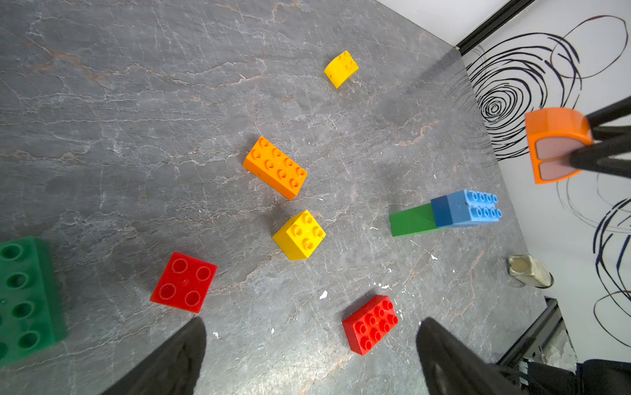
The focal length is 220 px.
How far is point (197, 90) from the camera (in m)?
0.229
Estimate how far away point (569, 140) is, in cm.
18.2
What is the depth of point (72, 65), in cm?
18.1
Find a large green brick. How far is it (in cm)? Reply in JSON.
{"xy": [412, 221], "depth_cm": 29.6}
